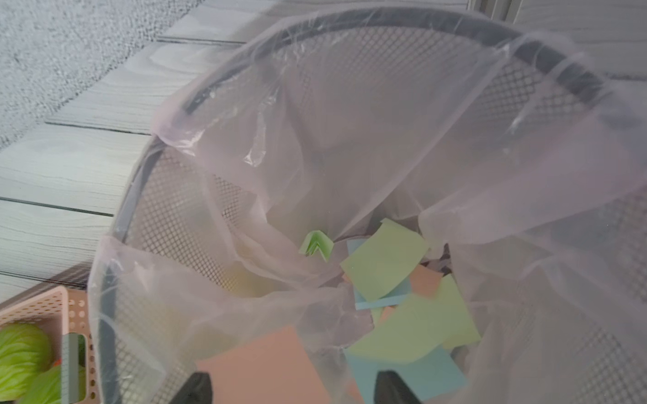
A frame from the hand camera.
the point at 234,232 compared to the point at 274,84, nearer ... the point at 274,84
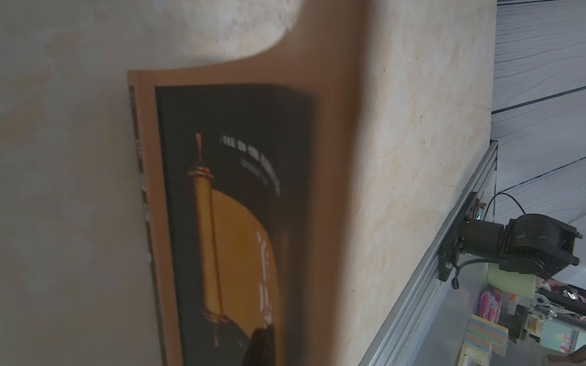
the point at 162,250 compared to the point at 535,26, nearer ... the point at 162,250
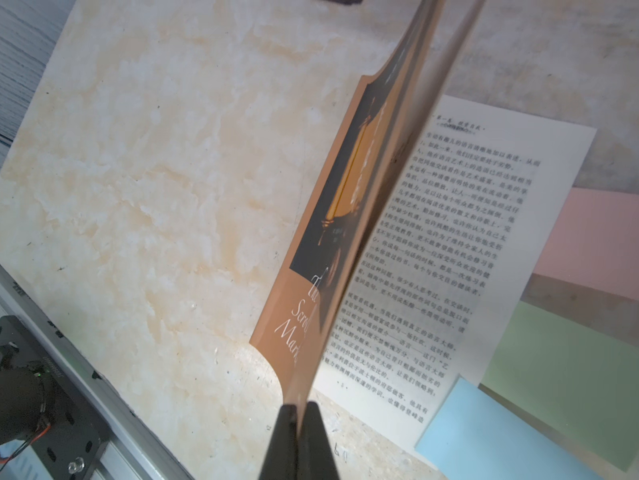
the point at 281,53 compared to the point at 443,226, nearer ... the point at 443,226
